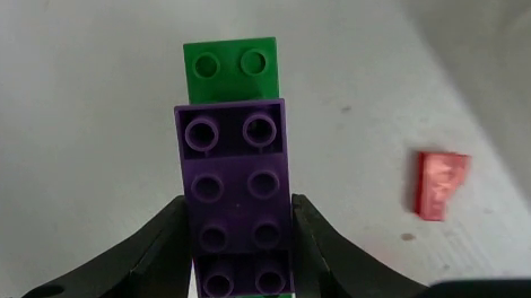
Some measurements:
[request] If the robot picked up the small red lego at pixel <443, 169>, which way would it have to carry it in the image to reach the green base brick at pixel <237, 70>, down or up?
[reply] Up.
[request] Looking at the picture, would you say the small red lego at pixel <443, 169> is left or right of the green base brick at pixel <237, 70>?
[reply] Right.
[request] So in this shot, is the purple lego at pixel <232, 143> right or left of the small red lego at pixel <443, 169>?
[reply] Left.
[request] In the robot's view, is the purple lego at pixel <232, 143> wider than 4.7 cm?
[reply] No.
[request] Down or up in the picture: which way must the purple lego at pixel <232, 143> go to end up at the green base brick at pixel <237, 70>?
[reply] Up.
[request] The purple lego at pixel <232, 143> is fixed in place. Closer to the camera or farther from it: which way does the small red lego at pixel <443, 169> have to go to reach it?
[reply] Closer.
